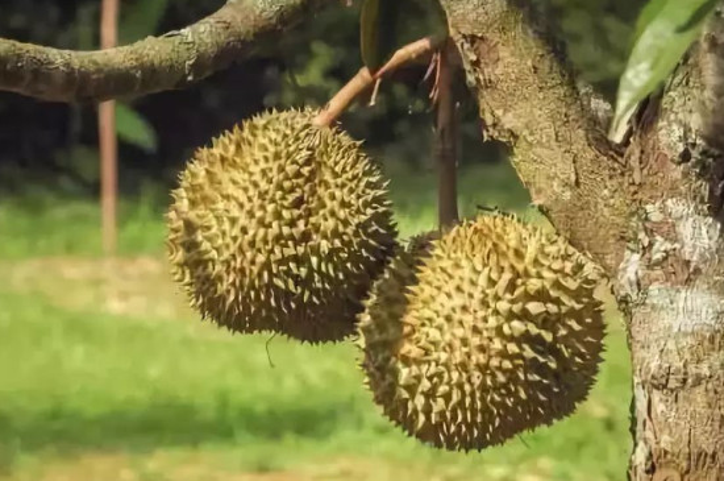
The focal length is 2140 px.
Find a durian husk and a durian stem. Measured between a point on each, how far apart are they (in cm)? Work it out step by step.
Durian husk: pixel (482, 334), depth ≈ 177.5 cm
Durian stem: pixel (446, 140), depth ≈ 177.0 cm
Difference in the image plane ≈ 16.3 cm
Depth difference = 177.5 − 177.0 = 0.5 cm
Straight-line distance = √(difference in the image plane² + depth difference²) = √(16.3² + 0.5²) = 16.3 cm
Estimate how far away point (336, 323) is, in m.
1.81
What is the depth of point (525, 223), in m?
1.82
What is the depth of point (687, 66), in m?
1.53
